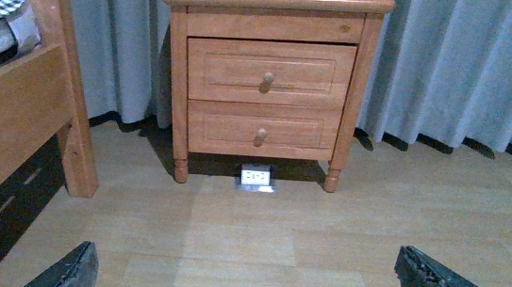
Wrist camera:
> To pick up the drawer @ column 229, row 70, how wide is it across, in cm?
13.7cm
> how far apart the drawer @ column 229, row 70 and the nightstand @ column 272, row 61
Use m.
0.098m
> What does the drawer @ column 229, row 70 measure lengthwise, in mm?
367mm
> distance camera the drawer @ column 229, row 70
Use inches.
34.2in
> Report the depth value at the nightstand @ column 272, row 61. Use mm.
852mm
